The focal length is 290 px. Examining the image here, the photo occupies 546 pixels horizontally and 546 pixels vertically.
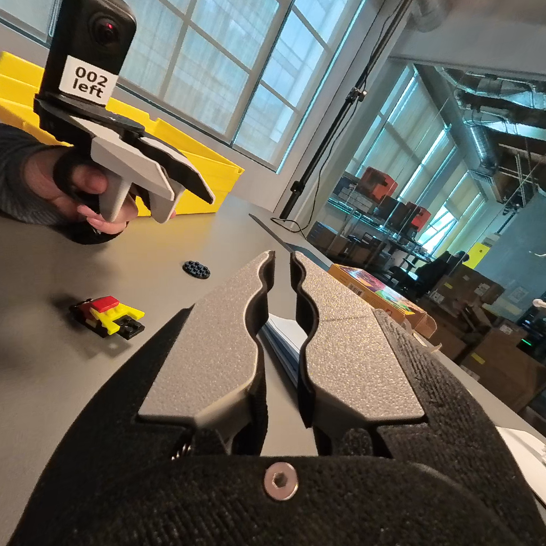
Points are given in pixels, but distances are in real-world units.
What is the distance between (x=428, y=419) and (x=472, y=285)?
422.7cm

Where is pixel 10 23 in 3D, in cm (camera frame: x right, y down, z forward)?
(-163.9, -156.3, 193.0)

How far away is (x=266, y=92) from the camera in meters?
3.090

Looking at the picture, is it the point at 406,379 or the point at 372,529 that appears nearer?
the point at 372,529

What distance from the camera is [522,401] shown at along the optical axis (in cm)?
206.9

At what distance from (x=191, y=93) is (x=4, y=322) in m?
3.099

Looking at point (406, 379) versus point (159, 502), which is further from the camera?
point (406, 379)

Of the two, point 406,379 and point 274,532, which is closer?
point 274,532

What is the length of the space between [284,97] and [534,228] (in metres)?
4.725

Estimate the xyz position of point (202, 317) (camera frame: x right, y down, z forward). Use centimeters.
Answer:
(-2.2, 1.4, 9.3)

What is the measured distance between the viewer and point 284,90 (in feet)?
10.416

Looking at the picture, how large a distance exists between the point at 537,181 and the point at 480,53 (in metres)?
3.448

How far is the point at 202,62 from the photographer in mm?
2646

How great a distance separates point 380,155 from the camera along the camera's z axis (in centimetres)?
457.6

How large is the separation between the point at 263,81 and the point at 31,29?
1.821 metres

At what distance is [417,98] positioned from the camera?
14.104 ft

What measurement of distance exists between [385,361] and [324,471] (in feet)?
0.114

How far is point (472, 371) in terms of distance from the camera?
2.330m

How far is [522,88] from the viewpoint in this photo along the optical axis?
2875 mm

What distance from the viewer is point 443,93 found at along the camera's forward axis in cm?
407.5

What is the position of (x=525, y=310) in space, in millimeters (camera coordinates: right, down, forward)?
(3931, 586, 4332)
